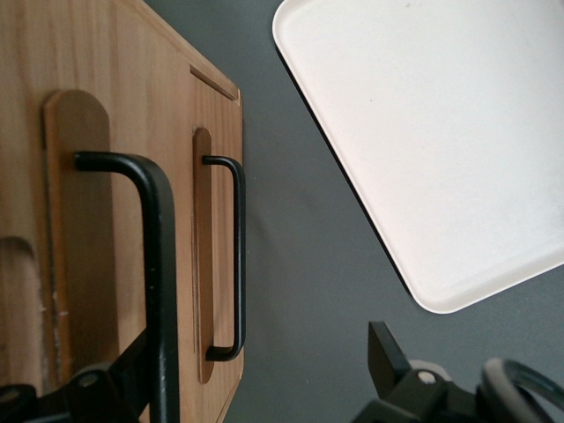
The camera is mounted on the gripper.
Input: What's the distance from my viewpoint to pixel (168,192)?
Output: Pixel (168,192) appears at a camera distance of 0.128 meters.
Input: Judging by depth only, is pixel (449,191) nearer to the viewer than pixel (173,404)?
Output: No.
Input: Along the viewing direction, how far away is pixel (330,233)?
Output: The scene depth at pixel (330,233) is 0.388 meters.
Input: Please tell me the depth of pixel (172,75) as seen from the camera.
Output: In this image, the depth of pixel (172,75) is roughly 0.205 meters.
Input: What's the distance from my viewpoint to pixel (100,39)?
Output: In this image, the depth of pixel (100,39) is roughly 0.137 meters.
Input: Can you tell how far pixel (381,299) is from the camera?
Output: The distance from the camera to pixel (381,299) is 0.390 meters.
